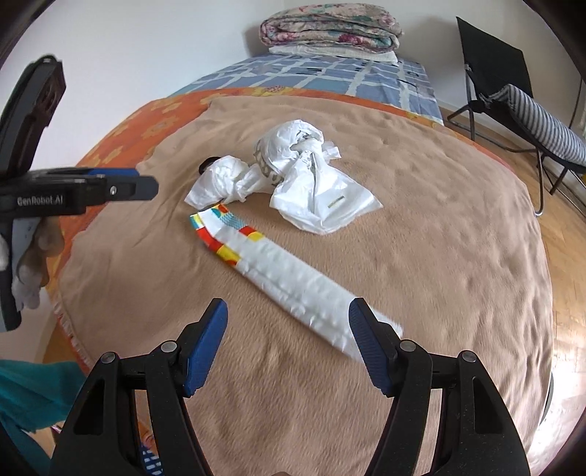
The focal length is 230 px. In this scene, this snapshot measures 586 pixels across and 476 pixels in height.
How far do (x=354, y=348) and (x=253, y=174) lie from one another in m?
0.171

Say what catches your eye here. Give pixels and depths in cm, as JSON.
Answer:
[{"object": "crumpled white plastic bag", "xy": [311, 179], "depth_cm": 19.1}, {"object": "long white wrapper", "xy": [293, 278], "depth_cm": 16.6}]

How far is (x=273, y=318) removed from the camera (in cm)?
16.0

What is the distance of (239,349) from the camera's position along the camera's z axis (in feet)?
0.488

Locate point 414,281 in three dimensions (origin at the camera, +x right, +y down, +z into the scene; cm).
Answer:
(10.6, 3.2, 16.7)

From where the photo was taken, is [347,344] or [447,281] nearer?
[347,344]

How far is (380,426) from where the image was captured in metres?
0.108

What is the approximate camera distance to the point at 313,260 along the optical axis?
0.185 meters

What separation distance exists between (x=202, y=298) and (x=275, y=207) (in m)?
0.095

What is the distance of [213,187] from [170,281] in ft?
0.317

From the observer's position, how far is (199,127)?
1.107ft

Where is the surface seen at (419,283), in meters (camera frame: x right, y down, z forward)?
(0.111, 0.034, 0.166)

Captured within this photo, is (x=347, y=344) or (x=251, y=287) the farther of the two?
(x=251, y=287)

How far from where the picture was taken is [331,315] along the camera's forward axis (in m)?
0.148

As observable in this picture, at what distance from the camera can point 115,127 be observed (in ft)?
1.812

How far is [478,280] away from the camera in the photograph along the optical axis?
15.9cm

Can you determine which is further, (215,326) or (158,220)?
(158,220)

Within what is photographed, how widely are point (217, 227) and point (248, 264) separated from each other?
5.3 centimetres
